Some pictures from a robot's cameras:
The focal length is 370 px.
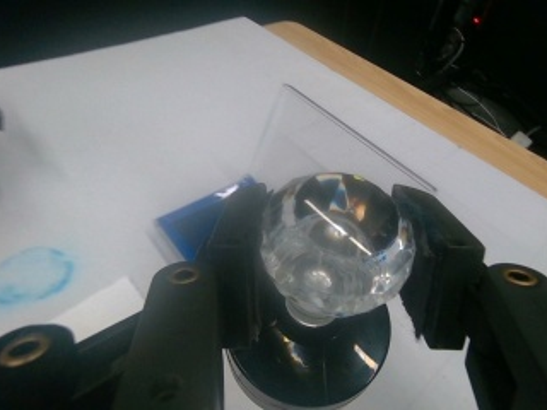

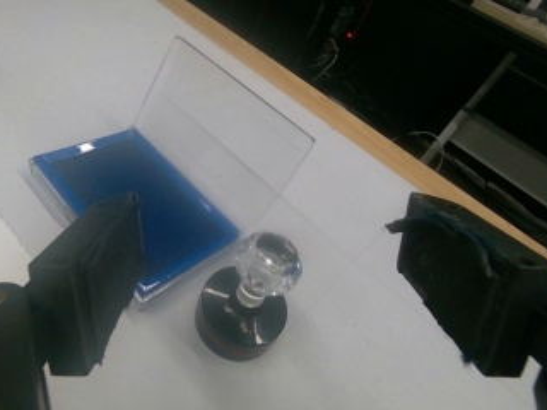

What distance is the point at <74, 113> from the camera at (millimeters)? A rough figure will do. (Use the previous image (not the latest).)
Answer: 389
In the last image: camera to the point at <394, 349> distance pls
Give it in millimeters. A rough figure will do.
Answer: 262
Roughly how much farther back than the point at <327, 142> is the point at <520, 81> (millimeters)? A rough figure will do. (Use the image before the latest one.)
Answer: 1361
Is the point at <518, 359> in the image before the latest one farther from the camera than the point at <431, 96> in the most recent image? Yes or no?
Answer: no
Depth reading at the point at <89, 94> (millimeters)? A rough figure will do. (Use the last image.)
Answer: 337
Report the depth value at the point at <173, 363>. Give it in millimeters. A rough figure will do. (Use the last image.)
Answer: 202
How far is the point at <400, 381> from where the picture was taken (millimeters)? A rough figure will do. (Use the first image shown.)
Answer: 221
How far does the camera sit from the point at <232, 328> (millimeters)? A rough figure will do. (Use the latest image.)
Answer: 205
